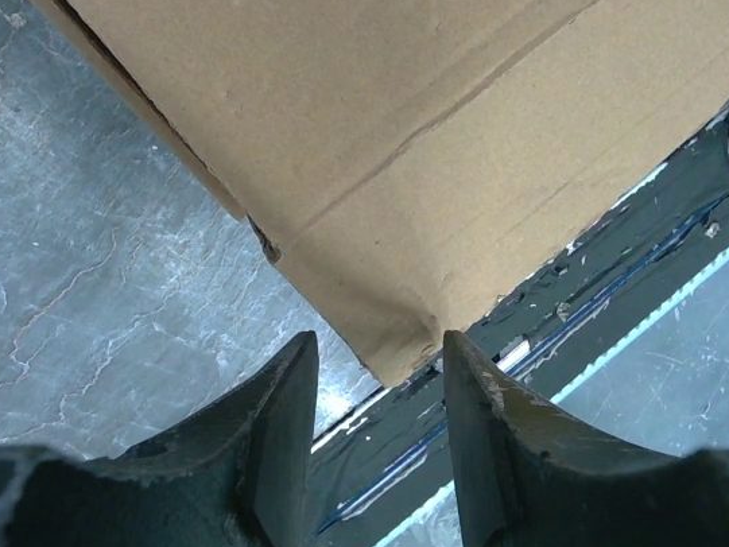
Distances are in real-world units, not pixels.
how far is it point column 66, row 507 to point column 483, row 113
The 3D distance between point column 66, row 507 and point column 483, row 113 comes to 116 mm.
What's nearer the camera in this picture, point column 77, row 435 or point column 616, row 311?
Of point column 616, row 311 and point column 77, row 435, the one nearer the lens is point column 77, row 435.
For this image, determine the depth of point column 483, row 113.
The estimated depth of point column 483, row 113 from the camera is 127 mm.
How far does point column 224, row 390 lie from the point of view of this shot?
Point column 224, row 390 sits 268 mm from the camera.
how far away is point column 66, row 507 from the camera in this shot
Point column 66, row 507 sits 38 mm from the camera.
